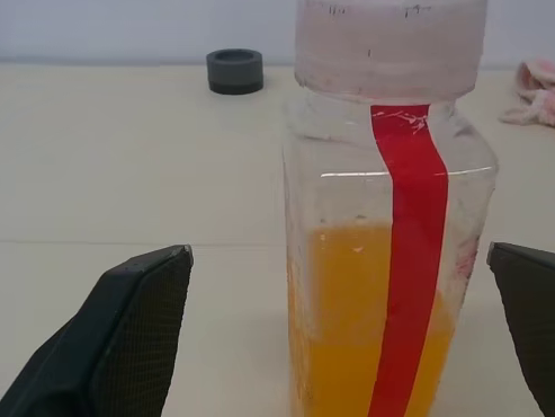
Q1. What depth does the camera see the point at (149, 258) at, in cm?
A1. The point at (149, 258) sits 8.9 centimetres from the camera.

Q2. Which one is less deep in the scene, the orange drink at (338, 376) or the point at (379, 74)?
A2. Comparing the orange drink at (338, 376) with the point at (379, 74), the nearer to the camera is the point at (379, 74).

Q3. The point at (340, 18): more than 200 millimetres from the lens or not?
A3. No.

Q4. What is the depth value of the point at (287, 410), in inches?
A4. The range from the camera to the point at (287, 410) is 6.9 inches.

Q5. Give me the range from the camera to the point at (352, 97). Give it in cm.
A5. The point at (352, 97) has a depth from the camera of 8.5 centimetres.

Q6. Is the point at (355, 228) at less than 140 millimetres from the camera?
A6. Yes.

